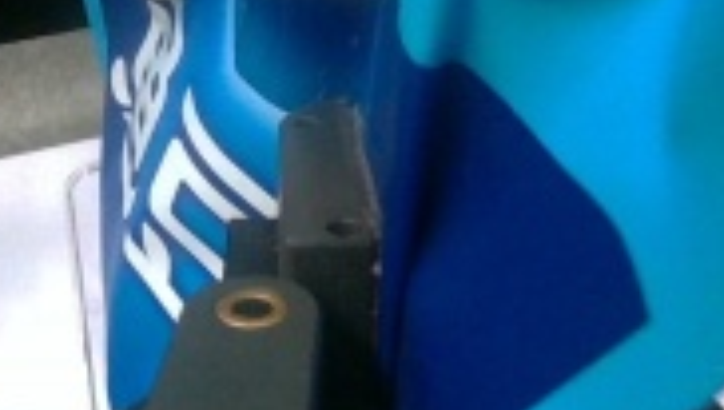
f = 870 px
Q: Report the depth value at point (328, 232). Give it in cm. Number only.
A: 8.5
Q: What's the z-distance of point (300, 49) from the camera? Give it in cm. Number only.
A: 12.1
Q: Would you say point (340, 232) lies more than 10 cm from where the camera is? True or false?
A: false
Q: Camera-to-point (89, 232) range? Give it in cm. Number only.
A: 38.9
